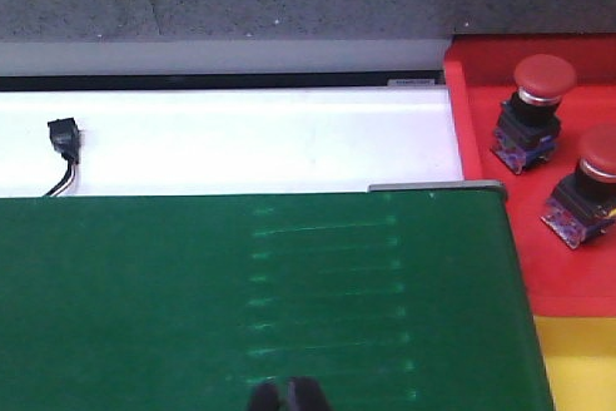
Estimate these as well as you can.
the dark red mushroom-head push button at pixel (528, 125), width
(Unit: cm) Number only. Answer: 4.0
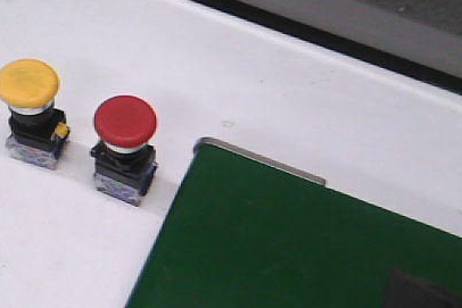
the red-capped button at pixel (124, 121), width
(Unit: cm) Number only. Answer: 3.6
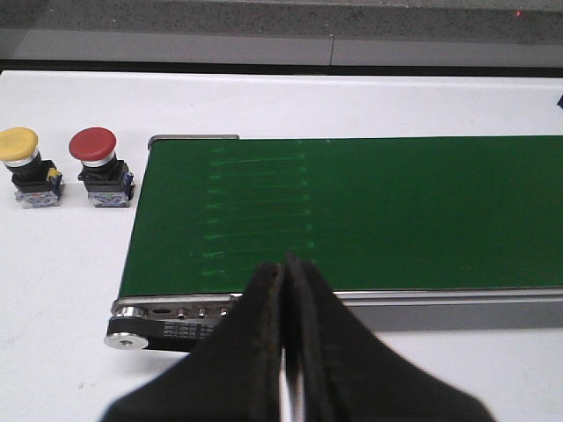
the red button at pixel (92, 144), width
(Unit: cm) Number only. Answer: 3.7
